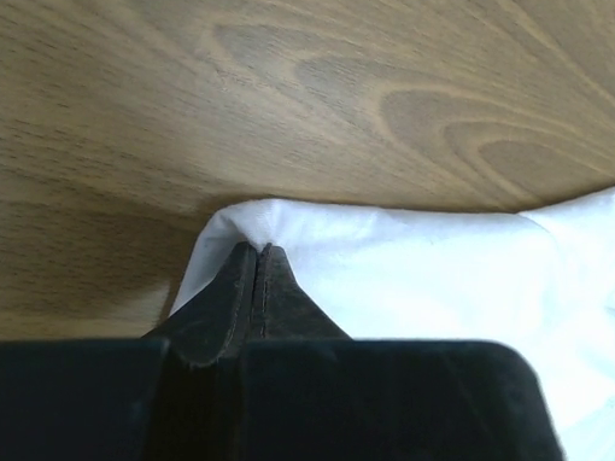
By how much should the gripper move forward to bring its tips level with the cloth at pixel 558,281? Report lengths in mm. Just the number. 35
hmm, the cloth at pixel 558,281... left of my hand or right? right
